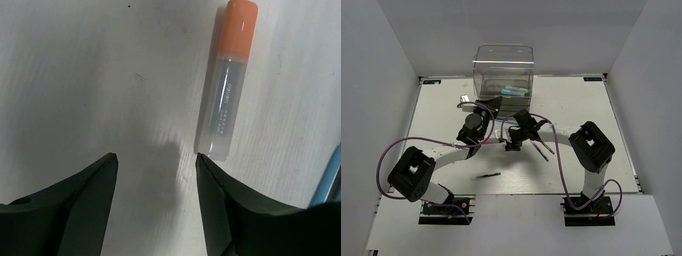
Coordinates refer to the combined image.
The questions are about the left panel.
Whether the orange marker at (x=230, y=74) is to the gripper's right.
Yes
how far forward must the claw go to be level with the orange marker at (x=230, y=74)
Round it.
0.06 m
